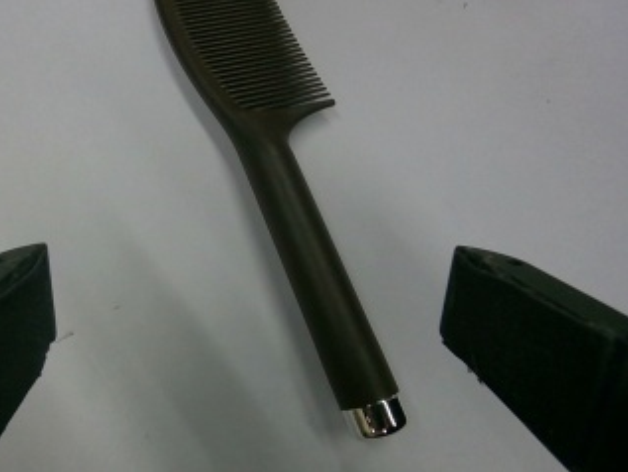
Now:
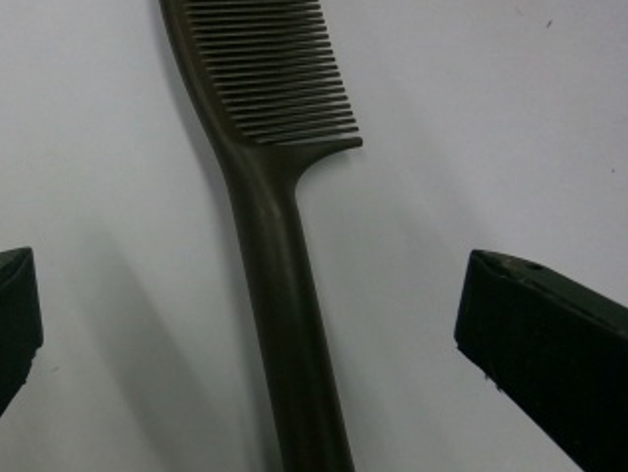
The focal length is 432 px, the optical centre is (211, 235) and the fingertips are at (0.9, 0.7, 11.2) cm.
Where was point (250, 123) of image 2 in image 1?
[243, 96]
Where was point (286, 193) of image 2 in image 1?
[281, 140]
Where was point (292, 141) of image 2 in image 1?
[277, 106]
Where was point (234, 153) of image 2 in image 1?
[234, 117]
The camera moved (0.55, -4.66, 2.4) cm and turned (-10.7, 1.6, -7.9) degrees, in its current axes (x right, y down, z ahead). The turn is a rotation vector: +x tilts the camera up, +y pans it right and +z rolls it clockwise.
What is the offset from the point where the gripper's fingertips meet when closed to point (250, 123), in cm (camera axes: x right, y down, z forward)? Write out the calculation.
In image 1: (243, 96)
Lens distortion: small
Corrected for the turn = (243, 96) rotated by (10.7, -1.6, 7.9) degrees = (259, 6)
Parallax in y = 6 - 123 = -117 px
Pixels from centre = 6 - 235 = -229 px
Depth = (focal length * move down - pixels from centre * move ahead) / parallax = (432 * (-4.66) - (-229) * 2.4) / (-117) = (-2013.12 - (-549.6)) / (-117) = -1463.52 / (-117) = 12.5 cm
Right of the camera = (x - centre x) * depth / focal length = (250 - 211) * 12.5 / 432 = 1.1 cm
Down from the camera = (y - centre y) * depth / focal length = (123 - 235) * 12.5 / 432 = -3.2 cm
Offset = (right, down, depth) - fingertips = (1.1, -3.2, 12.5) - (0.9, 0.7, 11.2) = (0.2, -3.9, 1.3) cm
Is that point where the fingertips would close? no
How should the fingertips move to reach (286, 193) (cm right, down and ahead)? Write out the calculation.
In image 1: (281, 140)
Lens distortion: small
Corrected for the turn = (281, 140) rotated by (10.7, -1.6, 7.9) degrees = (291, 62)
Parallax in y = 62 - 193 = -131 px
Pixels from centre = 62 - 235 = -173 px
Depth = (focal length * move down - pixels from centre * move ahead) / parallax = (432 * (-4.66) - (-173) * 2.4) / (-131) = (-2013.12 - (-415.2)) / (-131) = -1597.92 / (-131) = 12.2 cm
Right of the camera = (x - centre x) * depth / focal length = (286 - 211) * 12.2 / 432 = 2.1 cm
Down from the camera = (y - centre y) * depth / focal length = (193 - 235) * 12.2 / 432 = -1.2 cm
Offset = (right, down, depth) - fingertips = (2.1, -1.2, 12.2) - (0.9, 0.7, 11.2) = (1.2, -1.9, 1.0) cm
Is that point where the fingertips would close? maybe
